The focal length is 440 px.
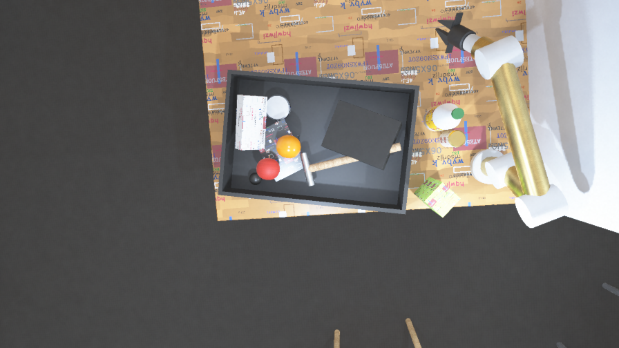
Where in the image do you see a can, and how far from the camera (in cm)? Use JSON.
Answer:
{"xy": [278, 108], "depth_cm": 147.6}

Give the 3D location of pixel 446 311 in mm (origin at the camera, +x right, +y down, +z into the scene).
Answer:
(716, 716, 2312)

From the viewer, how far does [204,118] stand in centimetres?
233.7

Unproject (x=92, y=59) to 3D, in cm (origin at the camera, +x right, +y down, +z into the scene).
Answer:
(-115.3, -60.9, 235.9)

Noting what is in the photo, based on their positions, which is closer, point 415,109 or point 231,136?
point 415,109

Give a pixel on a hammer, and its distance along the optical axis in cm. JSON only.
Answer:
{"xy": [329, 163], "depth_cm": 143.2}

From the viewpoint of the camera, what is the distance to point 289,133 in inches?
57.33

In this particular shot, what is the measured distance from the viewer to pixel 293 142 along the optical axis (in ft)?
4.568

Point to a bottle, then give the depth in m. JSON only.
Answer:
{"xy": [443, 117], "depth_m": 1.261}

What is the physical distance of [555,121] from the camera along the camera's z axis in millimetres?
1283

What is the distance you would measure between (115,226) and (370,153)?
1660mm

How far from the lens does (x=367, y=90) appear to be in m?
1.485

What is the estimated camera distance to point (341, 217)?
231.9 cm

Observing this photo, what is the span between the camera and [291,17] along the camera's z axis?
149.0cm

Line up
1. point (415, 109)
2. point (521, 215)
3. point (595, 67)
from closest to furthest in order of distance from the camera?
point (595, 67), point (521, 215), point (415, 109)

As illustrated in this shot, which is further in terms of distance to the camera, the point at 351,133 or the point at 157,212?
the point at 157,212

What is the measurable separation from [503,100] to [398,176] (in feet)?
1.442

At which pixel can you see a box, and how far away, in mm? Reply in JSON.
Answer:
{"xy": [436, 196], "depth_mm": 1295}

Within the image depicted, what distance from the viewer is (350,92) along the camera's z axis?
1.490m

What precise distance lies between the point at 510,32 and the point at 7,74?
2.484 m

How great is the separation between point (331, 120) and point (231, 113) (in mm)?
330
